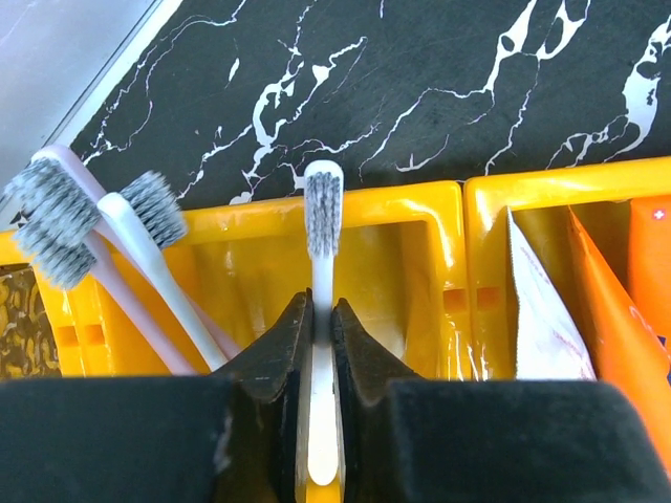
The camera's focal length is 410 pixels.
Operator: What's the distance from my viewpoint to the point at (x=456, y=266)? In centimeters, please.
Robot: 11.7cm.
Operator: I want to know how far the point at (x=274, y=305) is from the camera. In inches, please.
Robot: That's 8.0in.
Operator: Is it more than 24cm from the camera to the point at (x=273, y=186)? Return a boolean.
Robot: False
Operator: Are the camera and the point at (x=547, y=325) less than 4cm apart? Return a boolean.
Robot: False
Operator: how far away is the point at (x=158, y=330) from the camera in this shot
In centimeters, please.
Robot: Depth: 13.6cm.
